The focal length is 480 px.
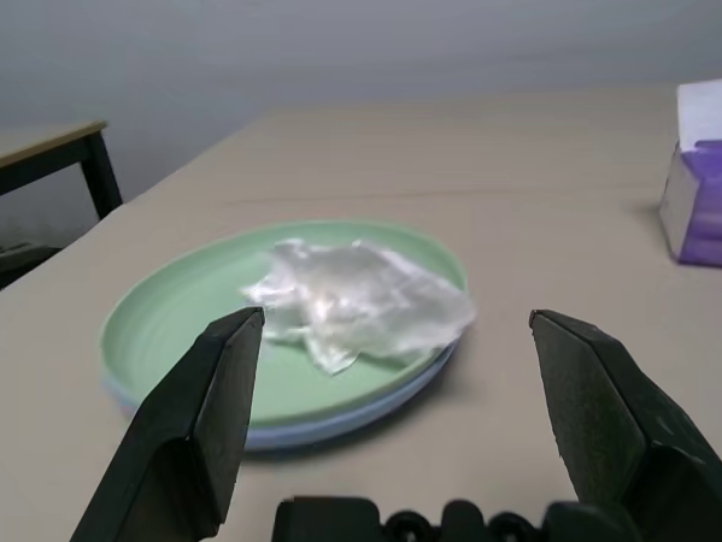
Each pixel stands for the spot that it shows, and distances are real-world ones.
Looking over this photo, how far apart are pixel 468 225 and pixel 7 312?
350mm

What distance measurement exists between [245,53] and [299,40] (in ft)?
0.544

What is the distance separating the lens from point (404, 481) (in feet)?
0.598

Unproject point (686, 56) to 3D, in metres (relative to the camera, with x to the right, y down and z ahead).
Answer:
(0.855, -0.566, 1.249)

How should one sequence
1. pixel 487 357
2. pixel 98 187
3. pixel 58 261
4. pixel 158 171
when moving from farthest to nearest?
1. pixel 158 171
2. pixel 98 187
3. pixel 58 261
4. pixel 487 357

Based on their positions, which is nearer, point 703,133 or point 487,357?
point 487,357

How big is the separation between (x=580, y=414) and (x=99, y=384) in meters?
0.239

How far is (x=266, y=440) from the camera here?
184 mm

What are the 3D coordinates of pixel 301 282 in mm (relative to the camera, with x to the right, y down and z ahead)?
(-28, 6, 227)

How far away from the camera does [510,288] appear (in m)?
0.300

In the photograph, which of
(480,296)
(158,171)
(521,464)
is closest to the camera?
(521,464)

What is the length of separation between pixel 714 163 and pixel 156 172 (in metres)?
1.605

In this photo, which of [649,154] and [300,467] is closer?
[300,467]

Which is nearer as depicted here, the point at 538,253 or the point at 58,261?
the point at 538,253

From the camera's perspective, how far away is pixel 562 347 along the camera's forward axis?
0.104 meters

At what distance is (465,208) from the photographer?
16.78 inches

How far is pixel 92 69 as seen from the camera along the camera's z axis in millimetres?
1419

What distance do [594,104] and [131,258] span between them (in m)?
0.752

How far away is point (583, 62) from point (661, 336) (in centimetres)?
126.9

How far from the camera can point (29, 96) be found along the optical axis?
1.485m

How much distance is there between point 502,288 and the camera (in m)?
0.301

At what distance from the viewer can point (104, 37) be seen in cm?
136.6

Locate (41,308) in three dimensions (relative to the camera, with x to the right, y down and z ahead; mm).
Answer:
(-224, 27, 324)
